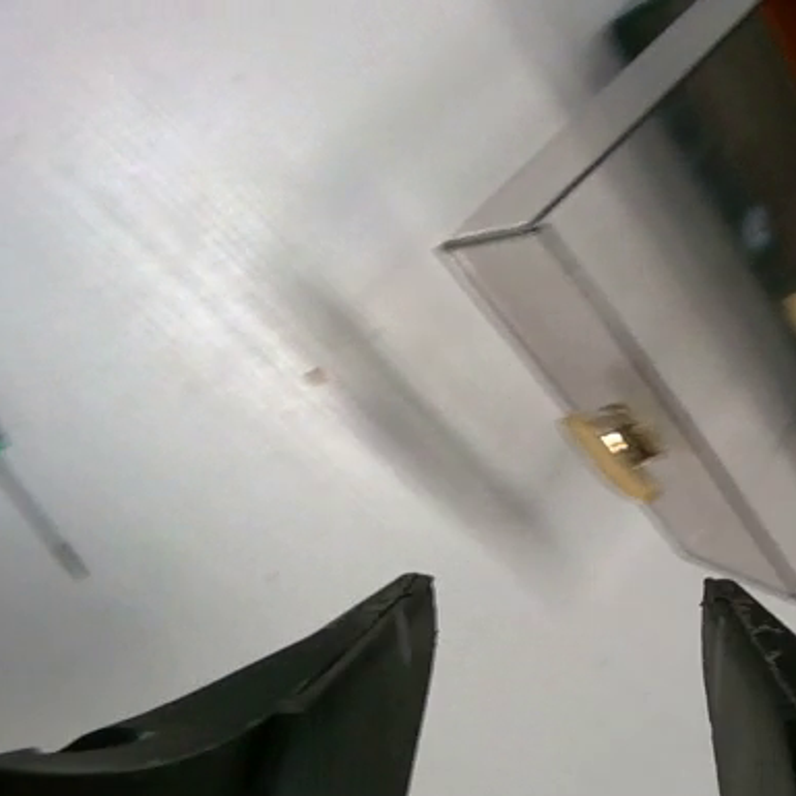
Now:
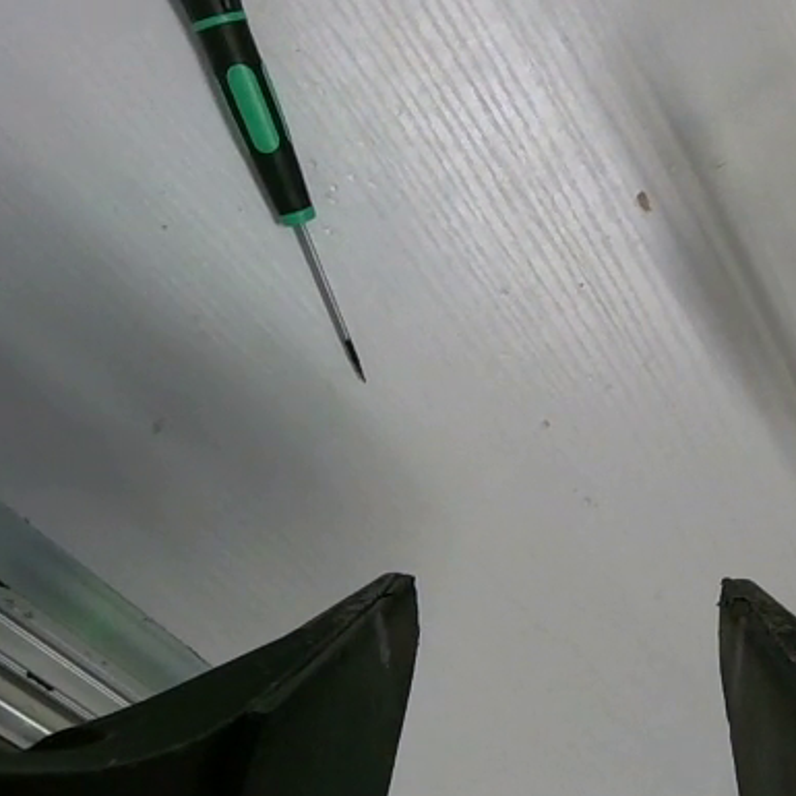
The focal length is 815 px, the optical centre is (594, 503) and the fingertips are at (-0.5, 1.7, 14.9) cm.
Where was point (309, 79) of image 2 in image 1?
out of view
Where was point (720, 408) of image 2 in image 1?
[432, 530]
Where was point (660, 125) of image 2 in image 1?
[317, 313]
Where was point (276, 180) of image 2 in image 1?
out of view
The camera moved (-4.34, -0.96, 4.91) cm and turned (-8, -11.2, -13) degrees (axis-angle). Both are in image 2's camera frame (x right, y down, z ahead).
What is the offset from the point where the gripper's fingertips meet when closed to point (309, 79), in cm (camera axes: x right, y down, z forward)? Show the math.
Same point in image 1: out of view, so can't triangulate
Depth ~ 21.8 cm
Right of the camera ~ -7.7 cm
Down from the camera ~ -11.5 cm
Offset = (right, down, depth) - fingertips = (-7.7, -11.5, 21.8) - (-0.5, 1.7, 14.9) = (-7.2, -13.2, 6.9) cm
If I closed now, would that point be between the fingertips? no
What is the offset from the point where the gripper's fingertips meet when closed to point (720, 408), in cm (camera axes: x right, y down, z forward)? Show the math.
Same point in image 1: (432, 530)
Lens distortion: small
Without the rotation = (432, 530) rotated by (8, 11.2, 13) degrees = (603, 398)
Disparity in x = 603 - 720 = -117 px
Pixels from centre = 603 - 594 = 9 px
Depth = (focal length * move right - pixels from centre * move ahead) / disparity = (815 * (-4.34) - 9 * 4.91) / (-117) = (-3537.1 - 44.19) / (-117) = -3581.29 / (-117) = 30.6 cm
Right of the camera = (x - centre x) * depth / focal length = (720 - 594) * 30.6 / 815 = 4.7 cm
Down from the camera = (y - centre y) * depth / focal length = (408 - 503) * 30.6 / 815 = -3.6 cm
Offset = (right, down, depth) - fingertips = (4.7, -3.6, 30.6) - (-0.5, 1.7, 14.9) = (5.2, -5.3, 15.7) cm
If I closed now, would that point be between the fingertips? no
